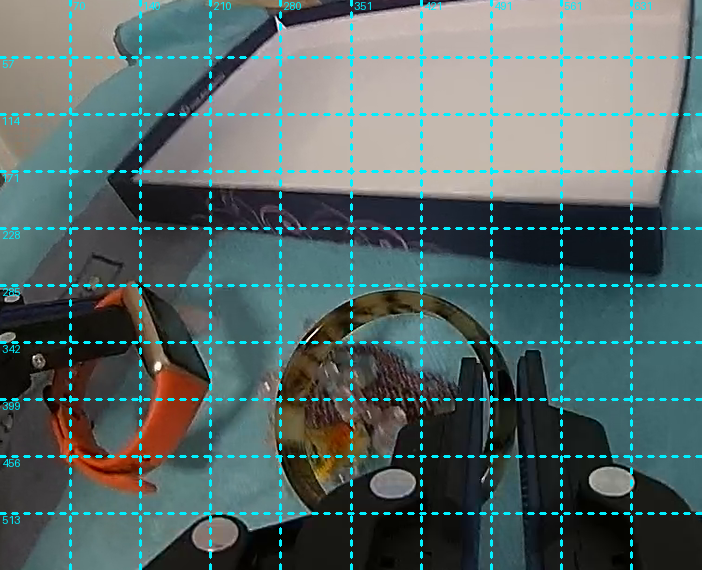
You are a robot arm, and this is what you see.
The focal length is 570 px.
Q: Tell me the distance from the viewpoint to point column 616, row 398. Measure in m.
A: roughly 0.145 meters
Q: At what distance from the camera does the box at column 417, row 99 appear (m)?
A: roughly 0.285 meters
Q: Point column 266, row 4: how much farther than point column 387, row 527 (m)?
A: roughly 0.413 meters
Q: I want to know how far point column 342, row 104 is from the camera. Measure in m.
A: roughly 0.314 meters
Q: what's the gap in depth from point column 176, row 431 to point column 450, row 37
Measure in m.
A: roughly 0.151 meters
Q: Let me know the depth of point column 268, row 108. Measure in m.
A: roughly 0.350 meters
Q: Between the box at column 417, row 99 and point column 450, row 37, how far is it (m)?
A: roughly 0.066 meters
